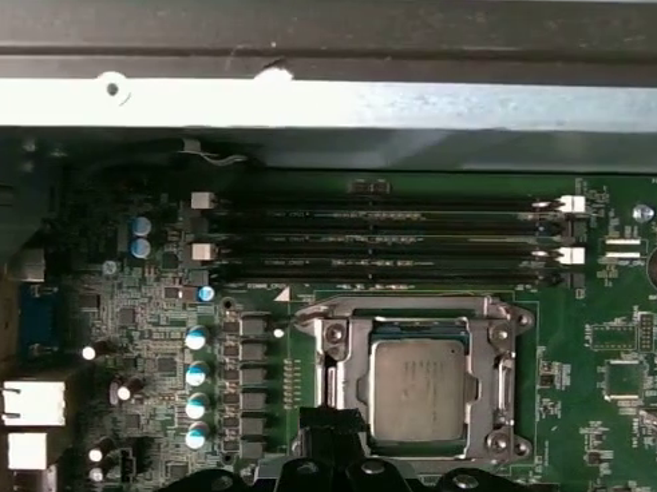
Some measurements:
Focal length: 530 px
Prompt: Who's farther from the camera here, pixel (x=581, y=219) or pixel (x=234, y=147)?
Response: pixel (x=581, y=219)

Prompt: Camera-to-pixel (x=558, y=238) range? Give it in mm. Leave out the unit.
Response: 227

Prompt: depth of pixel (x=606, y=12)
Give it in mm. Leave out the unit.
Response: 76

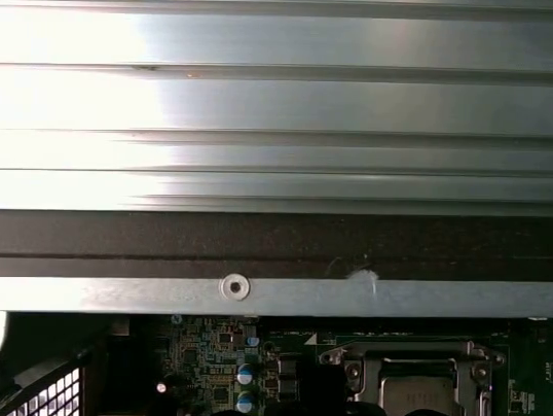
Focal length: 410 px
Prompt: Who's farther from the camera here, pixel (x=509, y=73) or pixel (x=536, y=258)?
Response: pixel (x=509, y=73)

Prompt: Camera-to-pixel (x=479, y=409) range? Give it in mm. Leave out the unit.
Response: 208

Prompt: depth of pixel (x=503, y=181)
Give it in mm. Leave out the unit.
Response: 245

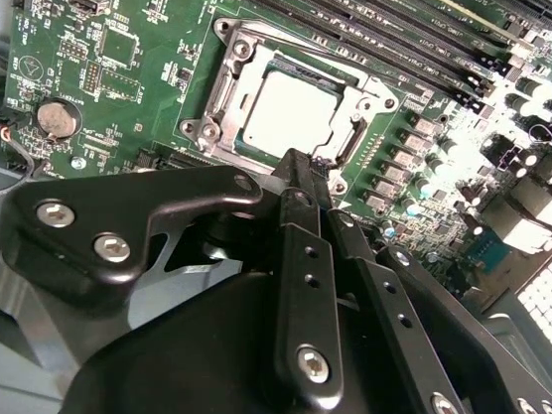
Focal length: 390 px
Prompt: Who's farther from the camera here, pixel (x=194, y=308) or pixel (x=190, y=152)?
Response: pixel (x=190, y=152)

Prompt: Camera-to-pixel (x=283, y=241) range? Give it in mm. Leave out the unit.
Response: 95

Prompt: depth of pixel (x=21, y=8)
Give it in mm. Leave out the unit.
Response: 181

